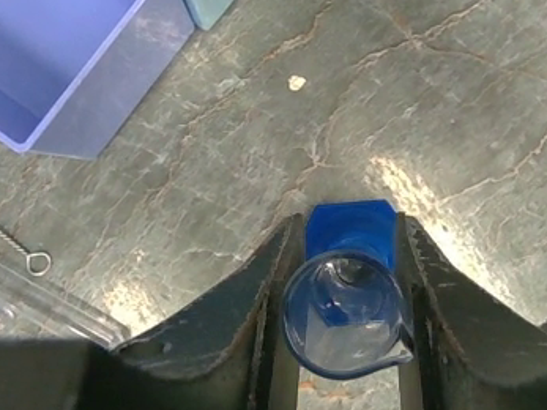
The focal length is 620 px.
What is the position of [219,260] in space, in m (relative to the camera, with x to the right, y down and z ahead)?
(-0.022, 0.023, 0.268)

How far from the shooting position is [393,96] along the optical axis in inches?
10.49

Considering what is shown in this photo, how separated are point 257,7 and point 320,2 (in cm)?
2.8

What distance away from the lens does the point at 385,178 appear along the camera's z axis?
0.267 metres

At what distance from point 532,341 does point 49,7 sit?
247 mm

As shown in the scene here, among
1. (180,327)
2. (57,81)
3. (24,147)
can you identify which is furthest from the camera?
(57,81)

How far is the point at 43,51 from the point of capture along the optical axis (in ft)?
0.866

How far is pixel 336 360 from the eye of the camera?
0.099 meters

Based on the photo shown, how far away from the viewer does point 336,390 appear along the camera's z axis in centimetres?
26.7

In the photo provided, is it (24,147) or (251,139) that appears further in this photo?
(251,139)

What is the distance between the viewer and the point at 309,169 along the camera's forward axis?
0.876 feet

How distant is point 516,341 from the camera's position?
0.076 metres

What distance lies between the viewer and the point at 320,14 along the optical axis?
0.875ft

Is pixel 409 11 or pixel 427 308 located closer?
pixel 427 308

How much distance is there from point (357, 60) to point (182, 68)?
0.075 metres

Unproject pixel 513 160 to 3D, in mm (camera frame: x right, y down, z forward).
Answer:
(108, -20, 266)

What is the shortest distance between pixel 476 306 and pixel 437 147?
186mm

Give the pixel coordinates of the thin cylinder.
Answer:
(347,317)
